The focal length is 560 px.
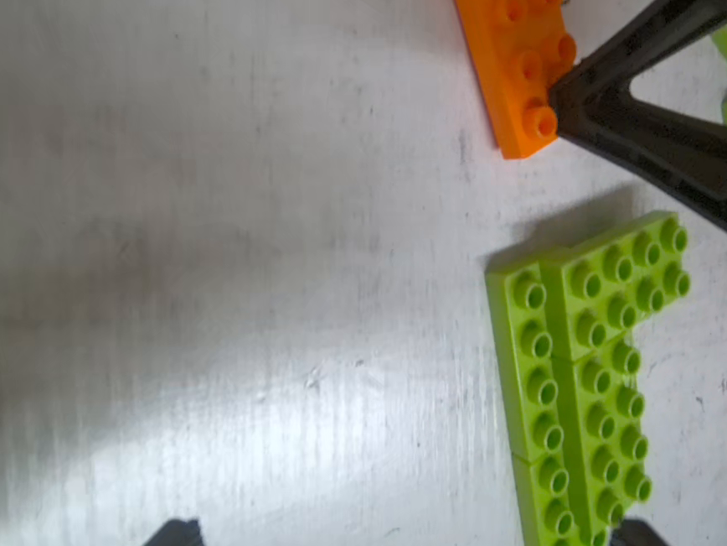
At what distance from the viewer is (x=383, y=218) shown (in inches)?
6.29

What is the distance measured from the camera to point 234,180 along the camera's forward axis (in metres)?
0.138

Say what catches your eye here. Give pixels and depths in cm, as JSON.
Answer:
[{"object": "L-shaped lime-green assembly", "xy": [573, 392], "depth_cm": 18.4}]

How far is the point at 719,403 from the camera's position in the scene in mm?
264

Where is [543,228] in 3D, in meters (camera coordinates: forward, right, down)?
(0.191, 0.063, -0.015)

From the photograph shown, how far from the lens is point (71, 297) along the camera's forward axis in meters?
0.126

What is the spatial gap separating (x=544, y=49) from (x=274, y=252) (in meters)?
0.099

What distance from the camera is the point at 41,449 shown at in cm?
12.8

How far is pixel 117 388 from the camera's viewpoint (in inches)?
5.26

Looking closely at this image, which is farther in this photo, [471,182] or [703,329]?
[703,329]

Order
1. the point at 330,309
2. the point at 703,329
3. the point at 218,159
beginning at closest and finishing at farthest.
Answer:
1. the point at 218,159
2. the point at 330,309
3. the point at 703,329

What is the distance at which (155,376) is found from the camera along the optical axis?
5.40 inches

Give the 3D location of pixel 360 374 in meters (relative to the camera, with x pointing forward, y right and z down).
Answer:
(0.164, 0.000, 0.027)

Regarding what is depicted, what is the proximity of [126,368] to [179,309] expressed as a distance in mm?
16

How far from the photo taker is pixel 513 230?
18.4 centimetres

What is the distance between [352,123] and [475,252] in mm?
57

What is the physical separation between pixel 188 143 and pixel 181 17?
0.026m

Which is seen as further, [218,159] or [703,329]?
[703,329]
